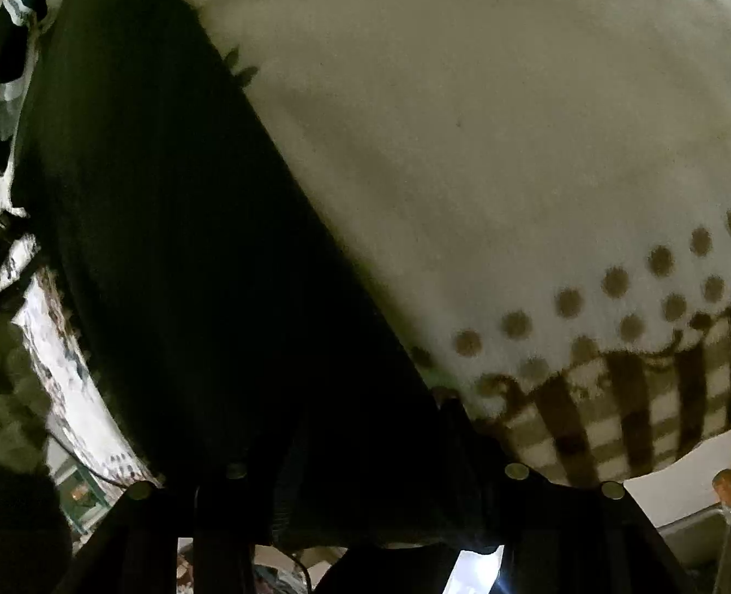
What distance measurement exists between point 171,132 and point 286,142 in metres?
0.054

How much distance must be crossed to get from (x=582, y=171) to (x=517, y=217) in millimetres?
21

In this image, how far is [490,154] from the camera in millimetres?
71

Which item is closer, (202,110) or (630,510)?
(630,510)

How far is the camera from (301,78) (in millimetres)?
82

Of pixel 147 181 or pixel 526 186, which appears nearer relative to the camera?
pixel 526 186

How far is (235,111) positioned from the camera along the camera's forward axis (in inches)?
3.86

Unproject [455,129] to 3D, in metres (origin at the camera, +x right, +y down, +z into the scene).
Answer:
(0.021, -0.041, 0.072)

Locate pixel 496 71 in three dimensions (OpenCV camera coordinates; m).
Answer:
(0.030, -0.055, 0.063)

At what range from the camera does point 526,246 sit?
74 mm

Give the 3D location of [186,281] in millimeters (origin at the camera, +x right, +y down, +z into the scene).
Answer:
(-65, -7, 111)

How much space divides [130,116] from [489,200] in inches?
5.57

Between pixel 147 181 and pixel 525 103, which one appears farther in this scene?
pixel 147 181

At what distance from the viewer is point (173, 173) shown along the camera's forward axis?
10.4cm

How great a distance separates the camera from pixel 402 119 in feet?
0.249

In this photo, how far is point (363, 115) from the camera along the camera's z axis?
0.260ft

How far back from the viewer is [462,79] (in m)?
0.067

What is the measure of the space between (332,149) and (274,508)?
0.313 feet

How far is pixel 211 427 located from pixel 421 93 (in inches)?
5.31

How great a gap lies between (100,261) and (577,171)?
17.4 cm

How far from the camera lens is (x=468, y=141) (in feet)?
0.235
